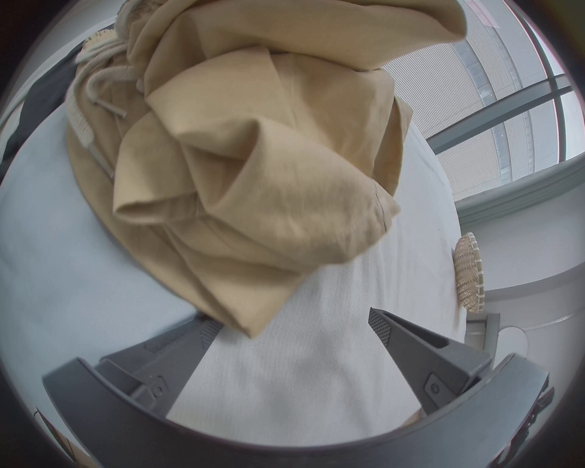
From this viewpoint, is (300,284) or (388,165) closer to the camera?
(300,284)

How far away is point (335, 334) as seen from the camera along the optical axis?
0.352 ft

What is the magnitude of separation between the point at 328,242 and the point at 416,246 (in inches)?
9.66

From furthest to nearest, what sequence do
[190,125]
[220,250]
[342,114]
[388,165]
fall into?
[388,165] > [342,114] > [220,250] > [190,125]

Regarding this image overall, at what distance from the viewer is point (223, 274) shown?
6.9 centimetres

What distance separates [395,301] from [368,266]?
0.242ft

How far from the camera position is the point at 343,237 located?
0.07 metres

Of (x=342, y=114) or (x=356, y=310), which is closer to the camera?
(x=342, y=114)

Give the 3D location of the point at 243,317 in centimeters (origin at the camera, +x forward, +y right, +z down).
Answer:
(6.9, -2.3, 4.1)

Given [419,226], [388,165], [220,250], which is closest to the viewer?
[220,250]

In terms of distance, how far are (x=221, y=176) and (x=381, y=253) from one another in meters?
0.17

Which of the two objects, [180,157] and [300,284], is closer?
[180,157]

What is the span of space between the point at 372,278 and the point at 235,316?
0.428ft

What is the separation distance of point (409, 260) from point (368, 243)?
0.17 m

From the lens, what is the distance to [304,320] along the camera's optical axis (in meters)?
0.10

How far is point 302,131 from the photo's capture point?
85 mm

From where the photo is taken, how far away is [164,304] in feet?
0.18

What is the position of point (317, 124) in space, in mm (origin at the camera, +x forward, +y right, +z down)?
(91, 17, -73)

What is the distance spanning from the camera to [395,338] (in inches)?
2.38

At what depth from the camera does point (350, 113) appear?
90 mm

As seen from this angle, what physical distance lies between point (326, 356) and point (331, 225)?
10.3cm

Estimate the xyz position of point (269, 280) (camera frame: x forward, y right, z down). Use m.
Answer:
(0.082, -0.012, 0.025)

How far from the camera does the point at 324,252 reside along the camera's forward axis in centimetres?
7.1
